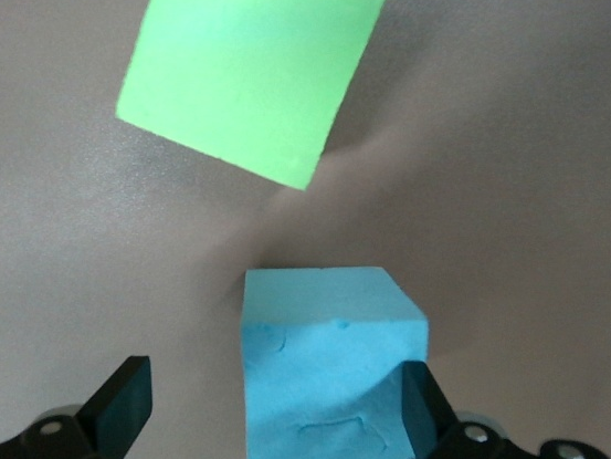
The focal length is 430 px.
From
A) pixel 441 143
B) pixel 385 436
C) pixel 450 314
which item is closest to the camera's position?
pixel 385 436

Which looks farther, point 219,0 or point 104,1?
point 104,1

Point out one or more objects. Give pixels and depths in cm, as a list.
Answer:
- green cube [250,60]: 11.5 cm

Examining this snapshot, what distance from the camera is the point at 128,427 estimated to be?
13.4 cm

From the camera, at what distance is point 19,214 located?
189 millimetres

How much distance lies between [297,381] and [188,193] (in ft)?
0.304

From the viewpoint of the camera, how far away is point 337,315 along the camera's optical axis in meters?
0.145

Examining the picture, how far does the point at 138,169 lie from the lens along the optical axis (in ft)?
0.603

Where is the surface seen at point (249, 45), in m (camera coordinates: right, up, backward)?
(-0.015, 0.049, -0.114)

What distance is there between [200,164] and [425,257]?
108mm

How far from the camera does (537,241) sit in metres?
0.192

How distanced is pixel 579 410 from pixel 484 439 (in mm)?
156

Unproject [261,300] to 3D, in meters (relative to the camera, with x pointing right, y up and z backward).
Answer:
(-0.016, -0.026, -0.159)

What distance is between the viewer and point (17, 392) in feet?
0.708

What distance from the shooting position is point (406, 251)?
0.636 ft

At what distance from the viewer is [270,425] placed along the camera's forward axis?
0.149 metres

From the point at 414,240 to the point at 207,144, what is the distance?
4.28 inches

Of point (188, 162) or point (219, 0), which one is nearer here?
point (219, 0)
